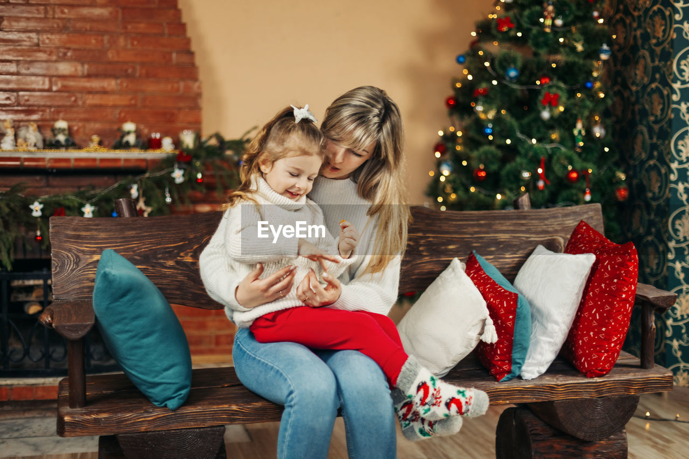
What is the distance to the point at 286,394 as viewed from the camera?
1362mm

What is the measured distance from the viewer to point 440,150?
342 centimetres

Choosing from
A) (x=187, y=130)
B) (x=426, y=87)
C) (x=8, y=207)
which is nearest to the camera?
(x=8, y=207)

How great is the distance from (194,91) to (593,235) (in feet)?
6.91

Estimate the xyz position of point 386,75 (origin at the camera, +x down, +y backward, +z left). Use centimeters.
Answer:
(-94, -365, -25)

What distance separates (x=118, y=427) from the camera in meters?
1.38

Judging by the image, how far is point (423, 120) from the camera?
3.71 metres

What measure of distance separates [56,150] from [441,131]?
2010 millimetres

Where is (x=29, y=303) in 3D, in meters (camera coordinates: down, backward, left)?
(0.36, -2.89, 1.52)

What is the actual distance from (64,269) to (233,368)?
1.82ft

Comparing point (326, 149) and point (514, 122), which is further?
point (514, 122)

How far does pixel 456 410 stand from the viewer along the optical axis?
4.59 feet

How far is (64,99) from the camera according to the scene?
2.97m

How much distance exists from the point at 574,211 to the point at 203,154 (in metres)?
1.70

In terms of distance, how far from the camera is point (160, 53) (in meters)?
3.06

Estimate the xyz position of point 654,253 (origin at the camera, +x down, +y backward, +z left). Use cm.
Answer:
(11, -282, -145)

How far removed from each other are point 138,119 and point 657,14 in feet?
8.38

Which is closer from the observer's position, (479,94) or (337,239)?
(337,239)

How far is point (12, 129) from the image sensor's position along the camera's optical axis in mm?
2887

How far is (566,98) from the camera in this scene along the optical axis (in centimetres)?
291

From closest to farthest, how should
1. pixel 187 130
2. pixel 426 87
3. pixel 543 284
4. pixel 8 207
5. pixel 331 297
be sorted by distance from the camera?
pixel 331 297 < pixel 543 284 < pixel 8 207 < pixel 187 130 < pixel 426 87

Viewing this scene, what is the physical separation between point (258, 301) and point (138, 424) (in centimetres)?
39
